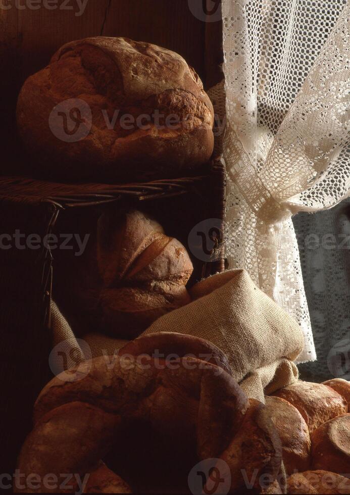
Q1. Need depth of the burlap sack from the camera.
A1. 1049 mm

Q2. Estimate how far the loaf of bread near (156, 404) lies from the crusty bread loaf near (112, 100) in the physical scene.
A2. 460 mm

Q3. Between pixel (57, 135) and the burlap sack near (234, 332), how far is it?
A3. 378 mm

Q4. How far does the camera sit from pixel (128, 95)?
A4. 1082 mm

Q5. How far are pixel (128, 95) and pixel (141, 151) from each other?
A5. 82 mm

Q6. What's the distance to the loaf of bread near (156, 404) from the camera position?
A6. 856 mm

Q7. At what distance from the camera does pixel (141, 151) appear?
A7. 1086 mm

